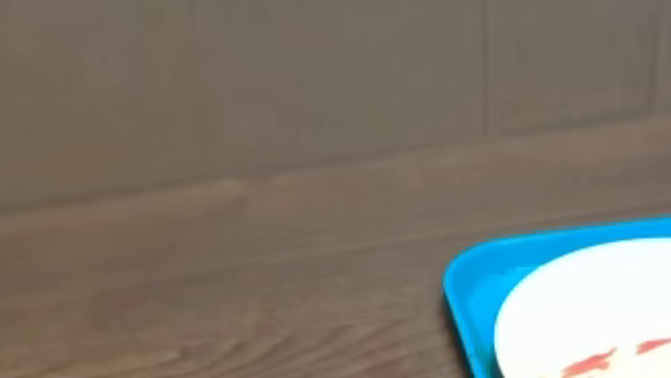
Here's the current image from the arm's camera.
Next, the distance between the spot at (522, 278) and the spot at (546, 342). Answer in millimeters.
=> 70 millimeters.
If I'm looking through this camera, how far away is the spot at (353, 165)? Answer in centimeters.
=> 60.7 centimeters.
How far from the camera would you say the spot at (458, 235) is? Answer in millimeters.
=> 474 millimeters.
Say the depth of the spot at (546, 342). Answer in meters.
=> 0.349 meters.
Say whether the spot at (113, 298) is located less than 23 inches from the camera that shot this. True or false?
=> True.
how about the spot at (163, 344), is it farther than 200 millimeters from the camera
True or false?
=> True.
